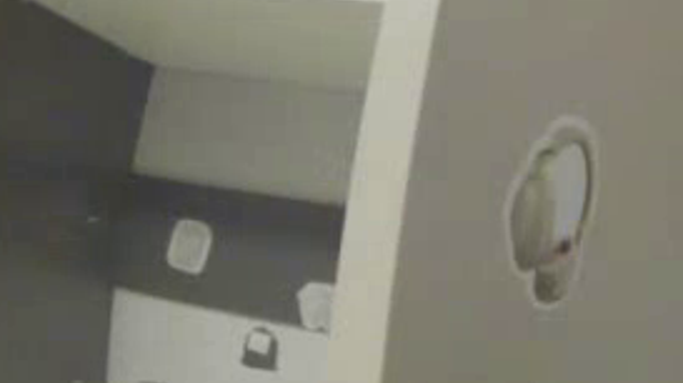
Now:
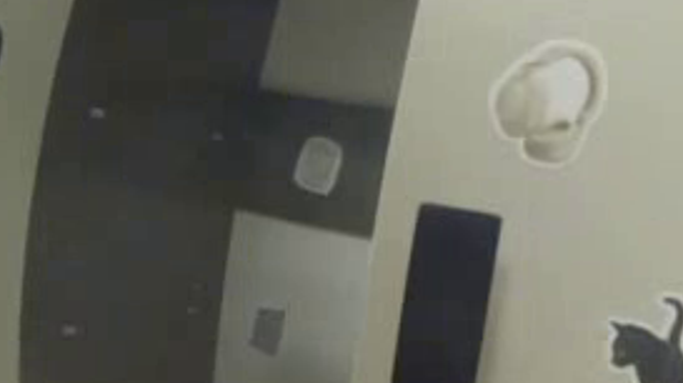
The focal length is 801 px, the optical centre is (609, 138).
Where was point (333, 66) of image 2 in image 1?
[200, 151]
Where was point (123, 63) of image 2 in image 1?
out of view
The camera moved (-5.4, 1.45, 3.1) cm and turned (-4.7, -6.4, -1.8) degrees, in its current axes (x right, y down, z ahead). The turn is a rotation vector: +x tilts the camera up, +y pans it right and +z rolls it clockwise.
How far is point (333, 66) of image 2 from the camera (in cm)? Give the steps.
Match in image 1: (200, 151)
Lens distortion: too large to triangulate
Estimated depth ≈ 63.4 cm
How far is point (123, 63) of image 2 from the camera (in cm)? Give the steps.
Match in image 1: out of view, so can't triangulate
Estimated depth ≈ 44.2 cm
